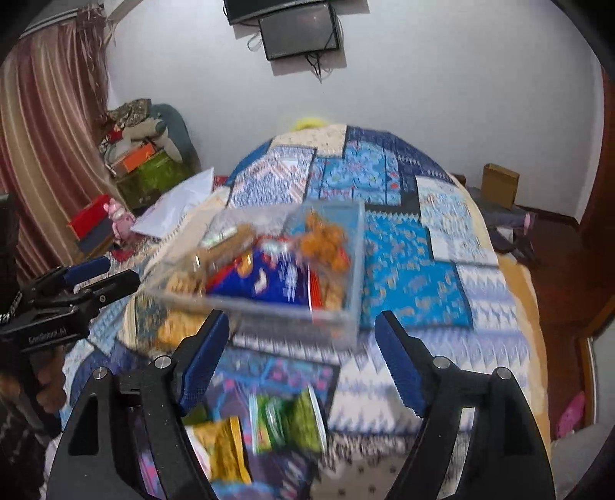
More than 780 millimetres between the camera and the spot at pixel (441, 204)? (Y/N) N
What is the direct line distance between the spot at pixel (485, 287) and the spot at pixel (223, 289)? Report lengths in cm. About 31.2 centimetres
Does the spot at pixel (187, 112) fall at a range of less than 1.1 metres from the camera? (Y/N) N
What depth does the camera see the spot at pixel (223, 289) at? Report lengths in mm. About 216 millimetres
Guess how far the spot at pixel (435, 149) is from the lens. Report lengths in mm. About 1098 millimetres
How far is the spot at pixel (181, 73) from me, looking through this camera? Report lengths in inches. About 43.5 inches
